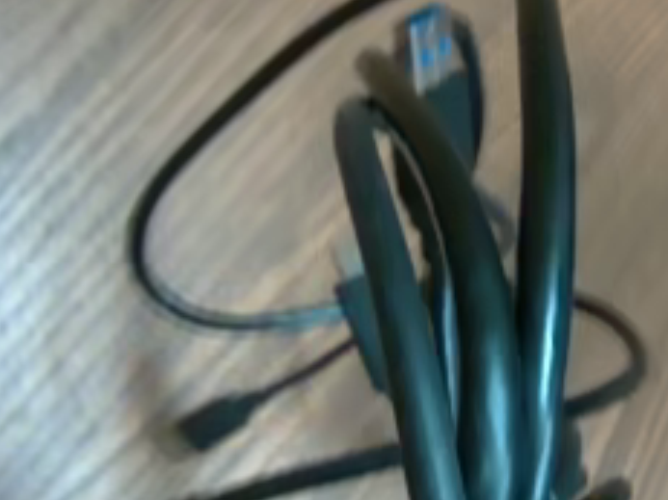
Prompt: What's the camera's distance to pixel <322, 111> in meters? A rough figure will do. Answer in JSON.
Response: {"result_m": 0.40}

Prompt: What's the camera's distance to pixel <99, 4> in meters? A rough figure will do. Answer in JSON.
Response: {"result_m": 0.38}

Prompt: What's the camera's distance to pixel <634, 408> in meters? A rough figure will do. Answer in JSON.
Response: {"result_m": 0.43}

Prompt: What's the camera's distance to pixel <99, 226> in meters? A rough figure will do. Answer in JSON.
Response: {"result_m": 0.36}

Prompt: What's the camera's distance to pixel <516, 93> in meters? A rough figure will do. Answer in JSON.
Response: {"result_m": 0.45}

Prompt: What's the camera's distance to pixel <50, 354> in meters? A rough figure will do. Answer in JSON.
Response: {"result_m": 0.34}

Prompt: Q: distance between pixel <634, 408> and pixel <464, 446> in meters? A rough figure will do. Answer in JSON.
Response: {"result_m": 0.39}

Prompt: What's the camera's distance to pixel <464, 446> in meters? A rough figure will do. Answer in JSON.
Response: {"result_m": 0.07}

